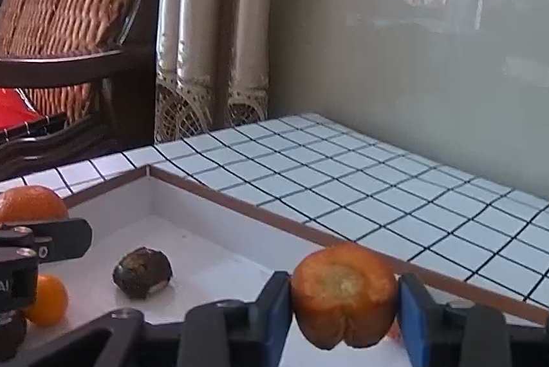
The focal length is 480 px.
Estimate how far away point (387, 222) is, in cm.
43.6
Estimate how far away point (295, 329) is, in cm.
27.9
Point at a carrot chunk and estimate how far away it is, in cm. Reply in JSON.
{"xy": [345, 293], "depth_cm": 13.2}
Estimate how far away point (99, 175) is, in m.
0.45
